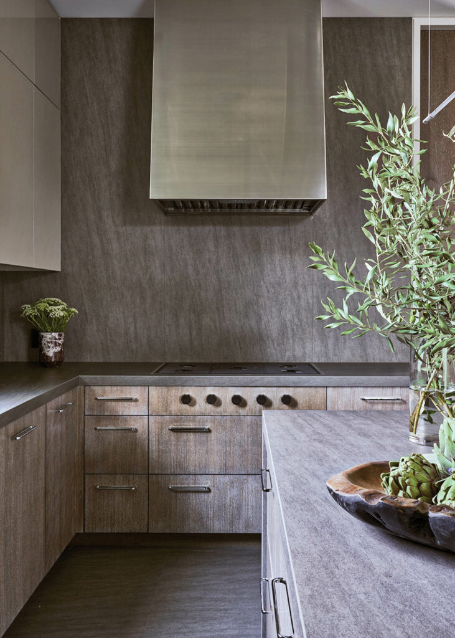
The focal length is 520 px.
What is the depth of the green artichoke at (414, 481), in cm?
83.3
